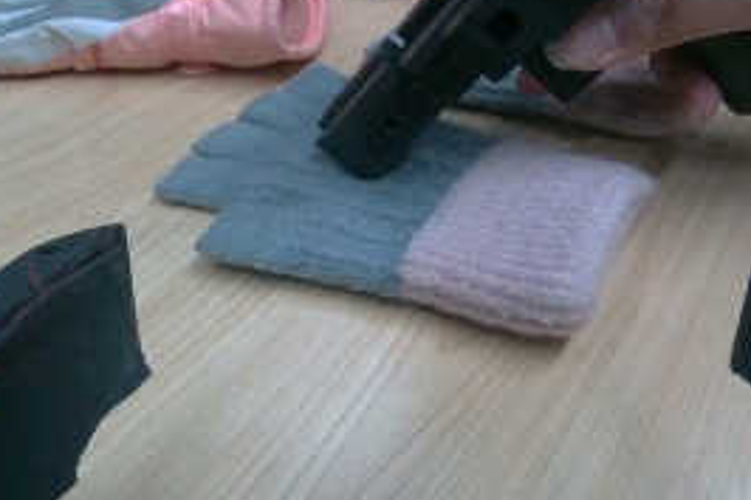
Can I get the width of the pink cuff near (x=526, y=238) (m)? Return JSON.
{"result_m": 0.052}
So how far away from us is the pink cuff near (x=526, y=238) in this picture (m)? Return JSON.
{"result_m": 0.170}
